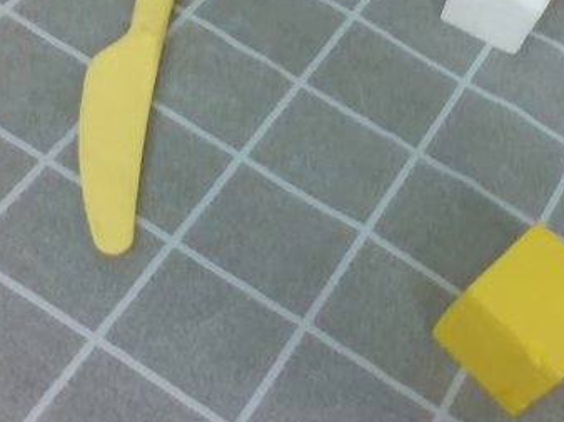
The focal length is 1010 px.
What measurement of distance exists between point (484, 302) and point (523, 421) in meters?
0.046

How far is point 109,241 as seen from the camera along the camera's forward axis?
1.006ft

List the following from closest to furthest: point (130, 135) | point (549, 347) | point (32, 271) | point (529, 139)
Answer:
point (549, 347), point (32, 271), point (130, 135), point (529, 139)

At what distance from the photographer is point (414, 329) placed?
1.024ft

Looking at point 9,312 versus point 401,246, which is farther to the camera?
point 401,246

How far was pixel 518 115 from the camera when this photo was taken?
0.361m

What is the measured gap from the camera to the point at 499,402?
0.999ft

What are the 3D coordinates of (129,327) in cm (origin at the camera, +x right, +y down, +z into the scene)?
(-4.4, 3.4, 29.6)

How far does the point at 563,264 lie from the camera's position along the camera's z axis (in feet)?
0.954

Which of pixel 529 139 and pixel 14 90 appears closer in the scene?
pixel 14 90

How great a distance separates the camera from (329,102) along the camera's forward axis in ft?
1.143

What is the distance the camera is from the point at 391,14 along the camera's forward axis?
37.4cm

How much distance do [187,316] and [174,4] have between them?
119 millimetres

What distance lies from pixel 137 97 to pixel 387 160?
3.40 inches

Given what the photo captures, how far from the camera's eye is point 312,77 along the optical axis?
352mm

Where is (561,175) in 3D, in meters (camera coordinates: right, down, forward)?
(0.097, -0.012, 0.351)

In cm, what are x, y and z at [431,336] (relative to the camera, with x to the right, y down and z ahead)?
(4.6, 3.8, 31.2)

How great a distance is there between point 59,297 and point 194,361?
0.142 feet

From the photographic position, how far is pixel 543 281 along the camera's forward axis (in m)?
0.287

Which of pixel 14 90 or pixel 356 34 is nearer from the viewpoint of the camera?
pixel 14 90

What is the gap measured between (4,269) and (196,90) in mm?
88

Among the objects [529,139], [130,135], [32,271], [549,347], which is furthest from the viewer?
[529,139]

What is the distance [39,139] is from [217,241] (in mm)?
65
